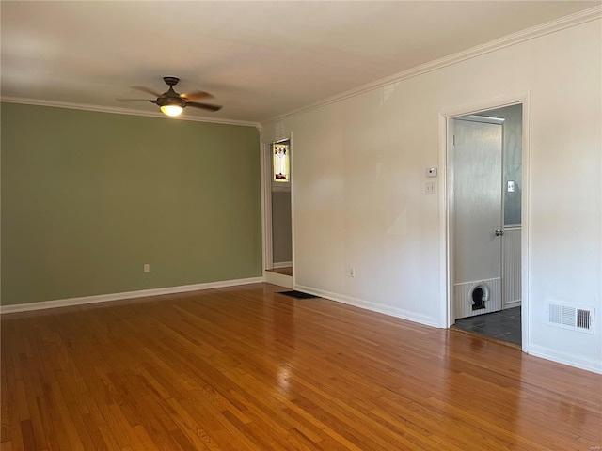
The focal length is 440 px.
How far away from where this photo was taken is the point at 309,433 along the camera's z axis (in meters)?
2.35

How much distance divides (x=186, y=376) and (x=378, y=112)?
3.36 metres

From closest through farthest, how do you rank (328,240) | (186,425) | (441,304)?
(186,425) → (441,304) → (328,240)

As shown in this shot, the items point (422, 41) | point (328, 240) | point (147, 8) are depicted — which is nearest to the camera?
point (147, 8)

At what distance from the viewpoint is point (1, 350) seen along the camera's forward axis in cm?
386

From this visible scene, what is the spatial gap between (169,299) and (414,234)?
3.43 meters

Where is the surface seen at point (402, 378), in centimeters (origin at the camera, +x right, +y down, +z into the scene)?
(71, 108, 309)

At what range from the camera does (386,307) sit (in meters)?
4.90

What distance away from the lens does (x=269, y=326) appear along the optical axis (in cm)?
452

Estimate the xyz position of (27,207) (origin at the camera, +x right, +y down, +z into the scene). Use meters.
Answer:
(-3.38, -0.23, 5.42)

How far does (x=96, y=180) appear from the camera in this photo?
19.1 ft

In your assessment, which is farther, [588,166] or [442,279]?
[442,279]

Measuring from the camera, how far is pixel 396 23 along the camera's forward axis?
324 centimetres

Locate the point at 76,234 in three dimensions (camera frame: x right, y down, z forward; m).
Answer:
(-2.93, 0.12, 5.71)

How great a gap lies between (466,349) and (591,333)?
919 millimetres

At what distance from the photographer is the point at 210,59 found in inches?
156

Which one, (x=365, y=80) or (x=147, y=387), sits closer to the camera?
(x=147, y=387)

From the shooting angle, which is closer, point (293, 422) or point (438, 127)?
point (293, 422)

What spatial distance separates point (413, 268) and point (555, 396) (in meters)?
1.96

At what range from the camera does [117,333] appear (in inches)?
172

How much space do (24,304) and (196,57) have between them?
3808mm

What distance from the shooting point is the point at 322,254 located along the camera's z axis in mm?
5910

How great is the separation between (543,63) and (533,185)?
3.08ft
